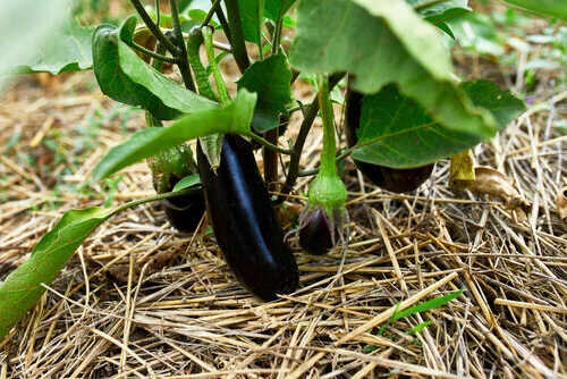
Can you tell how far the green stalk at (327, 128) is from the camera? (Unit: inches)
26.4 in
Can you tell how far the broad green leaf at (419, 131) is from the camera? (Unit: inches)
25.5 in
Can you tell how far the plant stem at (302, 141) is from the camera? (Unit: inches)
28.1 in
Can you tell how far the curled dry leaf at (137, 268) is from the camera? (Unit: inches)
31.9 in
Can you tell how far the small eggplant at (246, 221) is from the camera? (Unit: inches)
27.4 in
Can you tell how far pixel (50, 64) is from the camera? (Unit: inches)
30.1 in
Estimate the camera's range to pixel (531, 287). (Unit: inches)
28.0 in
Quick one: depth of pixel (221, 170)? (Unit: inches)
27.2 in
